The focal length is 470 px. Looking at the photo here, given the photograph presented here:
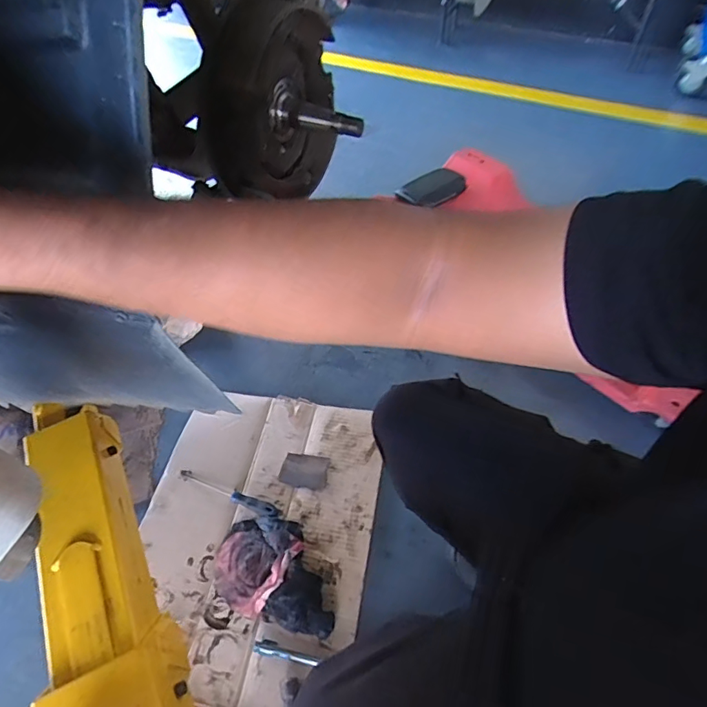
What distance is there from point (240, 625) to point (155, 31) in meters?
2.516

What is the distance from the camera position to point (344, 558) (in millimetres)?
866

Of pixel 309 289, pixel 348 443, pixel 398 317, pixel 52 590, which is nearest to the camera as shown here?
pixel 309 289

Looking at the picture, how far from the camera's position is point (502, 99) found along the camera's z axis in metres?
2.202

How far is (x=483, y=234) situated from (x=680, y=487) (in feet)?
1.597

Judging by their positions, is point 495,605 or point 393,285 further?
point 495,605

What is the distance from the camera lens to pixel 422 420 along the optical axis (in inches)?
25.46

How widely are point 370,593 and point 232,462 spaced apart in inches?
14.86

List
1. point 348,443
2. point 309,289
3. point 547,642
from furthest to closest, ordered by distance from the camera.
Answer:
point 348,443 → point 547,642 → point 309,289

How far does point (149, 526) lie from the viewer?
2.939ft

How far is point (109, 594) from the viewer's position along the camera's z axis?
45.9cm

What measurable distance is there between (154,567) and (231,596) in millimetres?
158

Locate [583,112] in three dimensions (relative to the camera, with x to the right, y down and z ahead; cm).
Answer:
(113.4, -119.1, 230.2)

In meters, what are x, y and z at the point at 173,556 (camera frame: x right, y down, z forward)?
(-0.335, 0.379, 0.869)

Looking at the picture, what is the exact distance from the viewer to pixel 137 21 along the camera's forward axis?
277 millimetres

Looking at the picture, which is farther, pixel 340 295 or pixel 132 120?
pixel 132 120

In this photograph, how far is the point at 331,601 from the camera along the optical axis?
2.674ft

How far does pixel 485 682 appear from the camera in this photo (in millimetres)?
514

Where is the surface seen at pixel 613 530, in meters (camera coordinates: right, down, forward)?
(0.319, 0.217, 0.572)

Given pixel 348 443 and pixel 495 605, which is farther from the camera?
pixel 348 443

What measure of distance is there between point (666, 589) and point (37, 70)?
2.471 feet

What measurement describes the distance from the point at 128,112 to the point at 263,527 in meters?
0.761

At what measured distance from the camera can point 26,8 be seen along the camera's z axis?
0.277m
